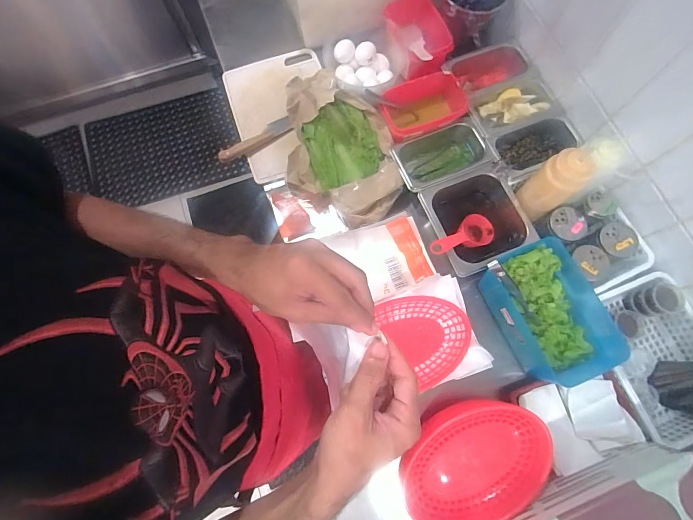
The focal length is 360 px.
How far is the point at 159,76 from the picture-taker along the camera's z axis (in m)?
1.65

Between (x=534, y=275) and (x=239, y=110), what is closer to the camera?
(x=534, y=275)

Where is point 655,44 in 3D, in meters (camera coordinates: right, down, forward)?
(0.452, -0.315, 0.521)

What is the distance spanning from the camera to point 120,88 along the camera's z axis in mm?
1652

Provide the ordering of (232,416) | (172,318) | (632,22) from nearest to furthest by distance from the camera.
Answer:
(172,318) < (232,416) < (632,22)

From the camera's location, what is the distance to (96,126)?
1.75 meters

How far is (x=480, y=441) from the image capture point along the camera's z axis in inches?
21.00

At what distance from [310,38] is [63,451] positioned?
0.84 m

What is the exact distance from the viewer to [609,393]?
57.6cm

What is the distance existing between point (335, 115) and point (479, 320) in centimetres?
48.8

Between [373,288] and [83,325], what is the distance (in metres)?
0.47

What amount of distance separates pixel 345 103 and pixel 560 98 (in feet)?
1.36

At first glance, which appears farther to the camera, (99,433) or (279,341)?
(279,341)

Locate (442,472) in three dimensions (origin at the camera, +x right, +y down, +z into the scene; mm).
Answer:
(142, 313, 528)

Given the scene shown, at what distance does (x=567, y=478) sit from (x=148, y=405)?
1.829 ft

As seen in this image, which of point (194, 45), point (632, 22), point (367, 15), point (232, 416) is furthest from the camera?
point (194, 45)

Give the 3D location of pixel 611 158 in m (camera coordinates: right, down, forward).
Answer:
(0.416, -0.159, 0.559)

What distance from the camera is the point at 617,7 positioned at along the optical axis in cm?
54.5

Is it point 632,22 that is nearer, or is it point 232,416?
point 232,416

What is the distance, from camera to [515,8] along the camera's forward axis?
70.3 centimetres

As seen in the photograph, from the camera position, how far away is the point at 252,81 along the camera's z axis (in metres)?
0.80

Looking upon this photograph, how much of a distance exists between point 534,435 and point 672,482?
15.1 centimetres

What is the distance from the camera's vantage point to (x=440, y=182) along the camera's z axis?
25.90 inches
